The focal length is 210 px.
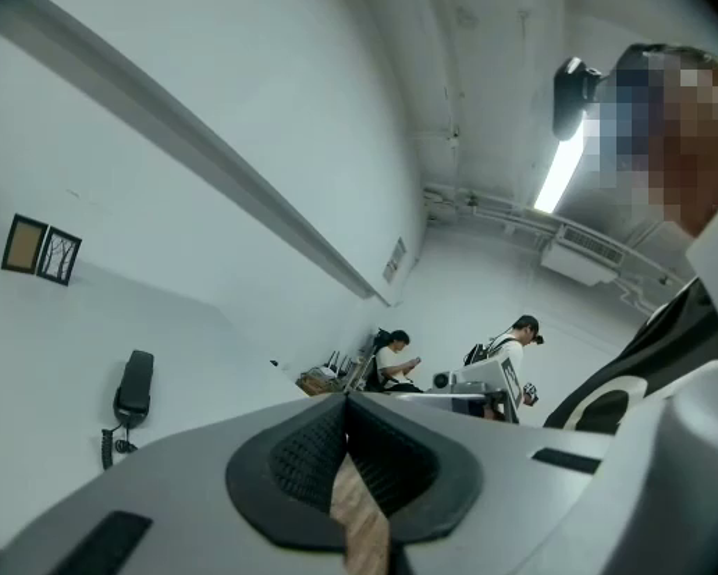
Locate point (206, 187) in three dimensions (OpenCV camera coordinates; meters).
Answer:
(-0.695, -0.474, 0.784)

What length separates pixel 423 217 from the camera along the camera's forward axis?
2.98 meters

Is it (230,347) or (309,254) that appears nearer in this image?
(230,347)

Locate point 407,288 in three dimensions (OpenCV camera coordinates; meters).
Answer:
(0.731, 0.019, 3.158)

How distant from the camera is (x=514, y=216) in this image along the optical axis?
7.542ft

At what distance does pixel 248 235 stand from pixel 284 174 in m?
0.39

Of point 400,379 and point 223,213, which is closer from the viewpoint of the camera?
point 223,213

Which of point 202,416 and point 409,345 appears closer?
point 202,416

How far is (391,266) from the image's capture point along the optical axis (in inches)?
99.81

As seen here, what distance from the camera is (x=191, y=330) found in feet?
2.01

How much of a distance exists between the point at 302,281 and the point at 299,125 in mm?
1029

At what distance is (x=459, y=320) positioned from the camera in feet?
8.99

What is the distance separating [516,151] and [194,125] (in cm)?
245.7

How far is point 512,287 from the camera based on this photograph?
2.60 metres

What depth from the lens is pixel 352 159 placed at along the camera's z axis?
1347mm

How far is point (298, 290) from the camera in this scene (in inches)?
60.80

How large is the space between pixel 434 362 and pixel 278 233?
2507mm
